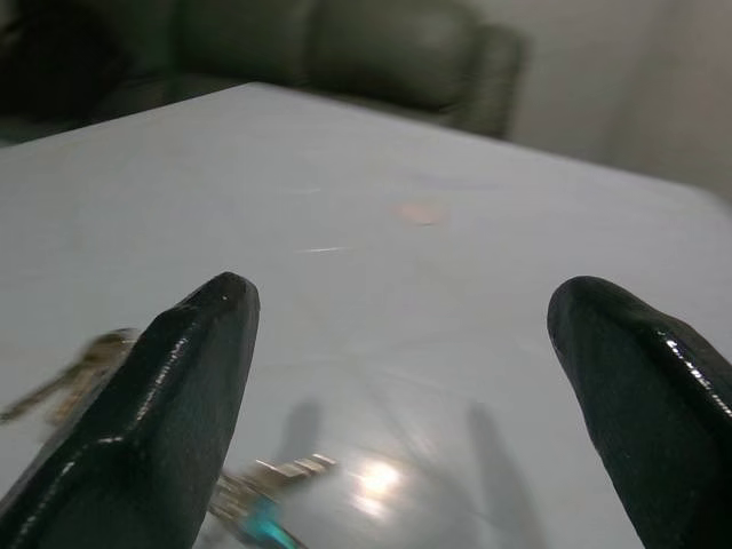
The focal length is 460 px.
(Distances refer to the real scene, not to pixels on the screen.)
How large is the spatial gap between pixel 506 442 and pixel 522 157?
0.727 meters

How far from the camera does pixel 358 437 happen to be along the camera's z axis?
202 mm

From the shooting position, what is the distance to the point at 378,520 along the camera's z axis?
0.171 m

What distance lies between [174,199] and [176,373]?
35.2cm

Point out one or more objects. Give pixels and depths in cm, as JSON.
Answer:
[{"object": "keys", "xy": [275, 480], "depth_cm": 17.7}]

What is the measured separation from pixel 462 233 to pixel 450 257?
5.2cm

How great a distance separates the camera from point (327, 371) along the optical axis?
23.6cm

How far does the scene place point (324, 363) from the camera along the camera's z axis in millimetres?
240

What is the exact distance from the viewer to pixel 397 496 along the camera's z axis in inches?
7.12

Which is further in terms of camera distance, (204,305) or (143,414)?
(204,305)

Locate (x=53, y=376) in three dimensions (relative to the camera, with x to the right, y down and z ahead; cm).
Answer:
(-13.8, 4.8, 20.5)

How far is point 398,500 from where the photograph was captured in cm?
18.0

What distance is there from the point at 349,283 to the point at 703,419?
0.846 ft

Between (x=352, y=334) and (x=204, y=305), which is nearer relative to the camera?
(x=204, y=305)

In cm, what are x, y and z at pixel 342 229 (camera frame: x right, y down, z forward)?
(-1.9, -3.2, 38.0)

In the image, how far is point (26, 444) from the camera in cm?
17.7

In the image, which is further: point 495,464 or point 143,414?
point 495,464

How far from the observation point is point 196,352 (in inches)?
2.66
